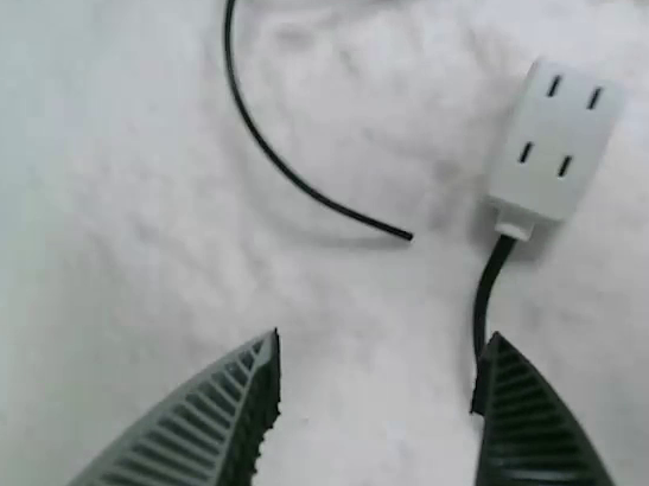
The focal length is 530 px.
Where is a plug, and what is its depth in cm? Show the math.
Position in the image: (543, 166)
Edge pixels: (512, 236), (583, 73)
Span in the image = √((583 − 512)² + (236 − 73)²) = 178 px
Actual span ≈ 5.4 cm
Distance = focal length × actual span ÷ span in the image = 530 × 5.4 ÷ 178 = 16.1 cm
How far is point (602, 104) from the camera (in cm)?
16.5
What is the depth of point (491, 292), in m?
0.187
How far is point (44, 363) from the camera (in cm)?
23.6
